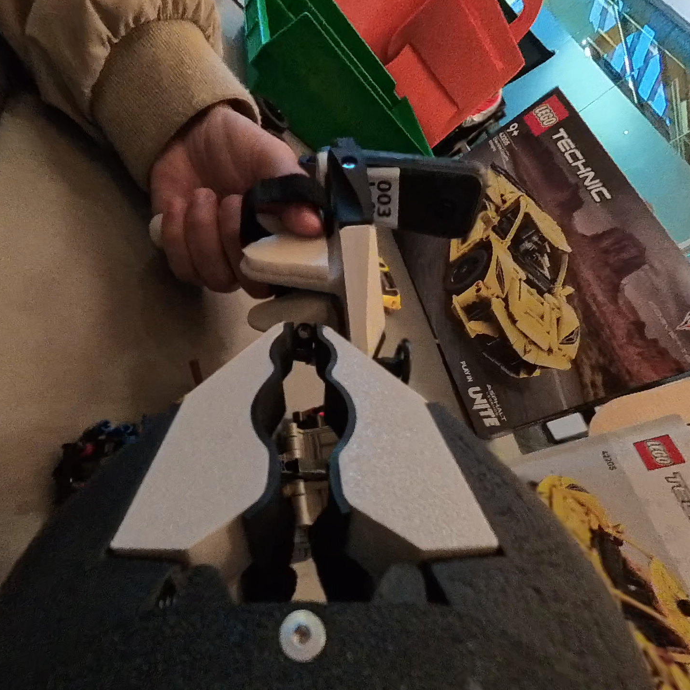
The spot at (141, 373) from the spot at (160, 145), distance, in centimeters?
13.3 cm
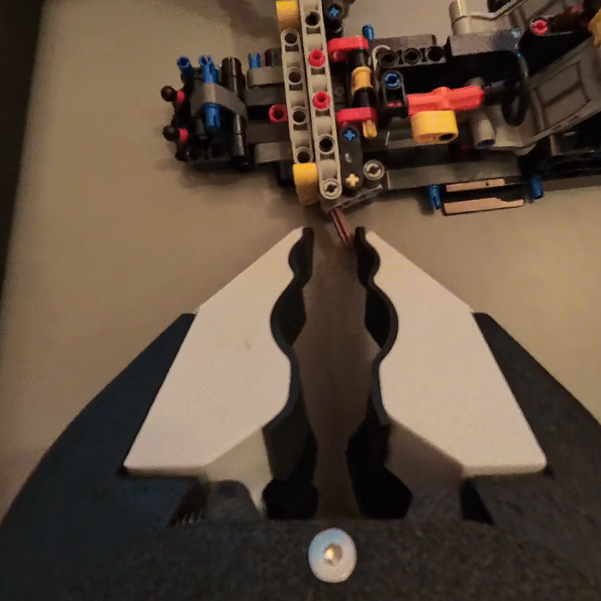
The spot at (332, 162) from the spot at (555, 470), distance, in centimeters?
10.8 cm
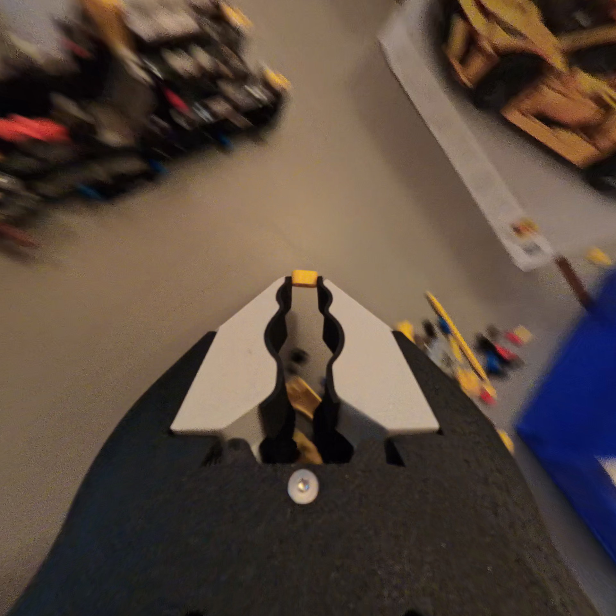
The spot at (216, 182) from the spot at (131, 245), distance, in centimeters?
6.8 cm
